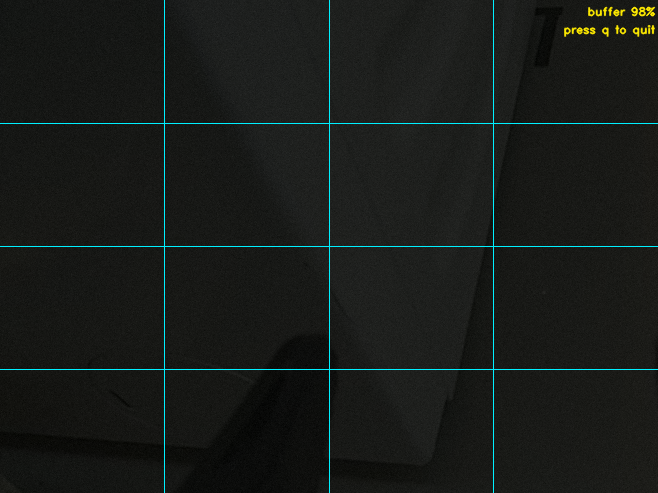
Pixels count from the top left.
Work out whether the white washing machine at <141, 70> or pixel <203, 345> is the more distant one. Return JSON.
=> {"value": "pixel <203, 345>"}
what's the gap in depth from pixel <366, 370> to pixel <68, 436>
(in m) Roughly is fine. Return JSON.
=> {"value_m": 0.15}
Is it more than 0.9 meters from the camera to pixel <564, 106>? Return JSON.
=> {"value": false}
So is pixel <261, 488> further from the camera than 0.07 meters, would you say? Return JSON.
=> {"value": true}
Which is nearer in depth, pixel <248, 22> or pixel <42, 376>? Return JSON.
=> {"value": "pixel <248, 22>"}
